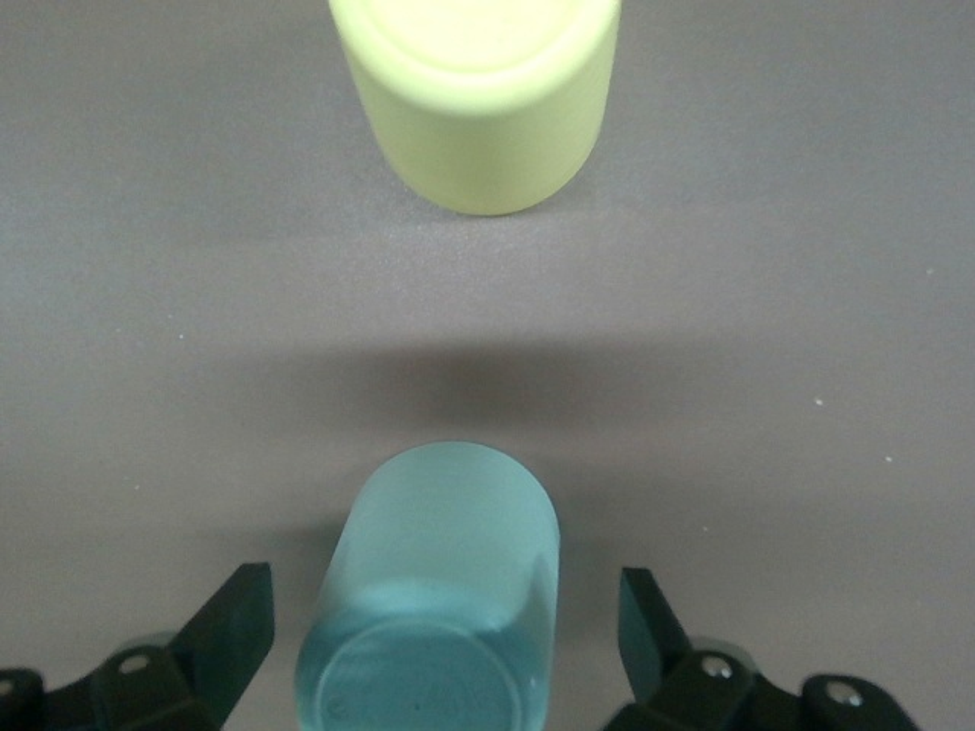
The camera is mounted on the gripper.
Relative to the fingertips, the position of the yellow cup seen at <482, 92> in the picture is higher.
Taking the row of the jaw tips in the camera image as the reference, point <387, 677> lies below it.
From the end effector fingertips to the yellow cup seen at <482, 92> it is 0.12 m.
